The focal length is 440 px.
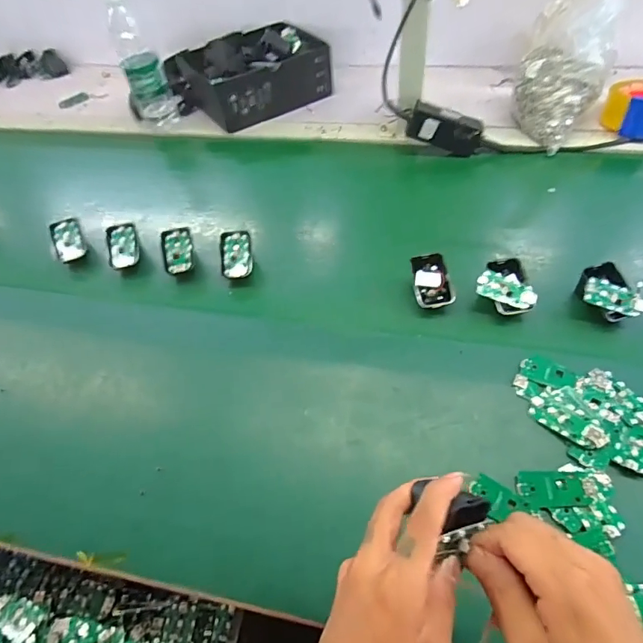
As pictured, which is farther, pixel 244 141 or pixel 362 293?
pixel 244 141

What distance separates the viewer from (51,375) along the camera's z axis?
1.755 feet

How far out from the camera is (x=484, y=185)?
0.775m

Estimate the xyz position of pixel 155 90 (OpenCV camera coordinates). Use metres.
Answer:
(-0.299, -0.418, 0.800)

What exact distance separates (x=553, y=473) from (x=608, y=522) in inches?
2.18

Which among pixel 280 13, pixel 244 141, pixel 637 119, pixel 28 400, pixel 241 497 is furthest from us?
pixel 280 13

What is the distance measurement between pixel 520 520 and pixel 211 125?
2.808 feet

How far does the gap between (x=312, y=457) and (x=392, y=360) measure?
0.466 feet

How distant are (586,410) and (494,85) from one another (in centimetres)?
71.2

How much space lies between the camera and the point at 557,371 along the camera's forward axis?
1.552 ft

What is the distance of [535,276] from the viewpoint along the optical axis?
21.79 inches

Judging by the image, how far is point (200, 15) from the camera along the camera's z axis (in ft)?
3.149

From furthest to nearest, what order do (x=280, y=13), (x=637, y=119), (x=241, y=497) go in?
(x=280, y=13), (x=637, y=119), (x=241, y=497)

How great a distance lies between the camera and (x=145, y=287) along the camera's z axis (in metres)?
0.628

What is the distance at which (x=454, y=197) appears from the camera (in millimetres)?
803

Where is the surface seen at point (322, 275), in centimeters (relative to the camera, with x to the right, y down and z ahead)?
(0.2, -6.4, 61.9)

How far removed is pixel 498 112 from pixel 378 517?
83.4cm

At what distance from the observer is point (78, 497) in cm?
45.3

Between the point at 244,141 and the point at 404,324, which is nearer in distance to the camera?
the point at 404,324

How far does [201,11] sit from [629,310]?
1005 mm

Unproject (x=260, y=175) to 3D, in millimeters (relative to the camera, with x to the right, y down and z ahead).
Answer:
(-120, -288, 871)

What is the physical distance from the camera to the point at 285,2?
97.1 centimetres

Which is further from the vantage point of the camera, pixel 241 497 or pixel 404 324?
pixel 404 324
